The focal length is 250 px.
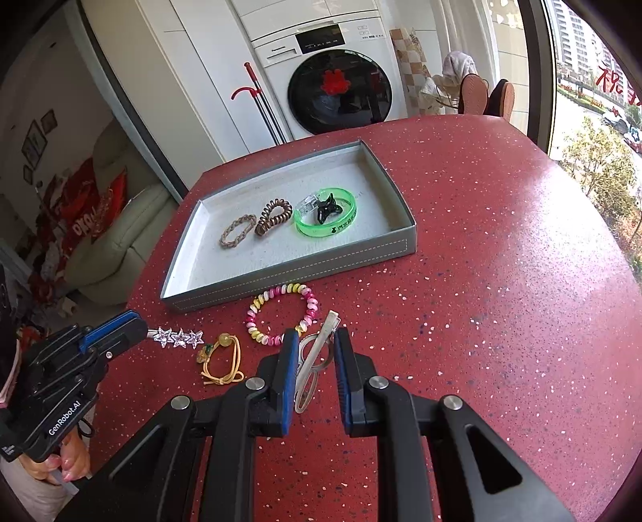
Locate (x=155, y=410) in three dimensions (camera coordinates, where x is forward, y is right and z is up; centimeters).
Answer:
(20.5, -18.1, -15.5)

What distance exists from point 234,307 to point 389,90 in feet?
3.883

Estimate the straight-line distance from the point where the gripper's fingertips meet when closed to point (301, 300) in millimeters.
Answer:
107

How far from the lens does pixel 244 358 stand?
21.5cm

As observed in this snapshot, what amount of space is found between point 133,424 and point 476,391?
0.363 metres

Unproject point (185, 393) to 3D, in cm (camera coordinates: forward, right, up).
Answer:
(21.0, -13.4, -12.4)

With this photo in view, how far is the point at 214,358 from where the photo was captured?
225mm

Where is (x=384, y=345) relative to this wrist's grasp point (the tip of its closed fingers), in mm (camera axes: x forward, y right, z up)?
(55, 55, -20)

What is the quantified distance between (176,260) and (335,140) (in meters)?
0.364

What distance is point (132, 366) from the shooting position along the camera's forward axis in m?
0.257

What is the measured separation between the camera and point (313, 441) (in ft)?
0.507

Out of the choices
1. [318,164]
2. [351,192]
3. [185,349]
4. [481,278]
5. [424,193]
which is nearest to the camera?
[481,278]

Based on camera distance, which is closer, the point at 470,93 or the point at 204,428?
the point at 204,428

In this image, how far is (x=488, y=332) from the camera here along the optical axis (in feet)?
0.518

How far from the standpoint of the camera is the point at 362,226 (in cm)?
26.3

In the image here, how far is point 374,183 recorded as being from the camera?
0.996ft

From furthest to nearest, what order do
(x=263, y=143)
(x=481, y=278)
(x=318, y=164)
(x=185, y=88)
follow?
1. (x=263, y=143)
2. (x=185, y=88)
3. (x=318, y=164)
4. (x=481, y=278)

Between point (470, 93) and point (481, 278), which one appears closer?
point (481, 278)

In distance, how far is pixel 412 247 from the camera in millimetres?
218

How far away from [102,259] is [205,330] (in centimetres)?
101.1

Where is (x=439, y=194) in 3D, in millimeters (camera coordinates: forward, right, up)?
(263, 153, 97)

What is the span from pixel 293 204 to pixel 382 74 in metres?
1.016

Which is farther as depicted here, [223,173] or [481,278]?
[223,173]

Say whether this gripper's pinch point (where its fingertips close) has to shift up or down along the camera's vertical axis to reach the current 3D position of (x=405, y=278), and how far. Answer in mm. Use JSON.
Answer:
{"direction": "up", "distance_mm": 32}

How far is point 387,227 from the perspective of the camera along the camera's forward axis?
0.822ft

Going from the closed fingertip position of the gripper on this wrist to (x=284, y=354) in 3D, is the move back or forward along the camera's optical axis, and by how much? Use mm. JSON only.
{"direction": "back", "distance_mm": 35}

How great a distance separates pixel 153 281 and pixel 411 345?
39.6 centimetres
